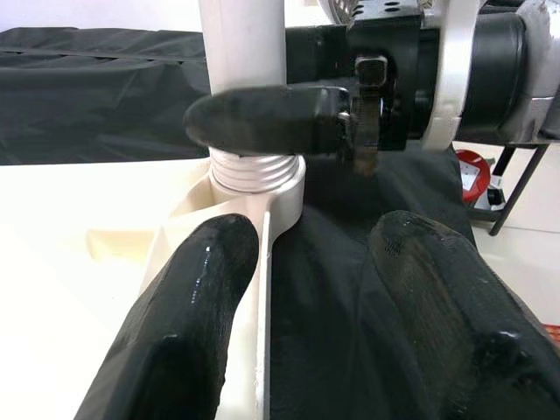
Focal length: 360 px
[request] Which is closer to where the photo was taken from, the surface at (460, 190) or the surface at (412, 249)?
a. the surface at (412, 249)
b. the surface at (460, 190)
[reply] a.
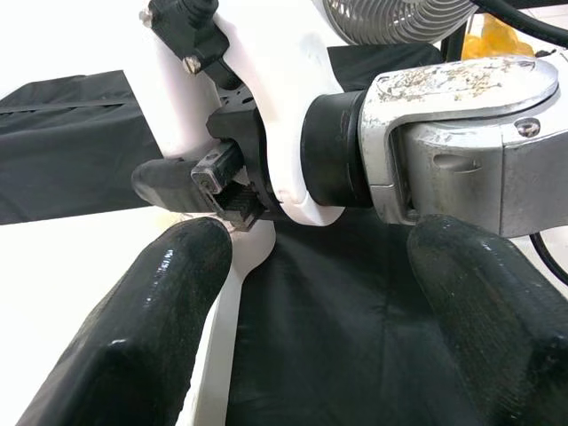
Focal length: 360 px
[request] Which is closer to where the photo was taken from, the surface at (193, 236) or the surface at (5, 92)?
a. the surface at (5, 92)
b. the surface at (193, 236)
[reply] b.
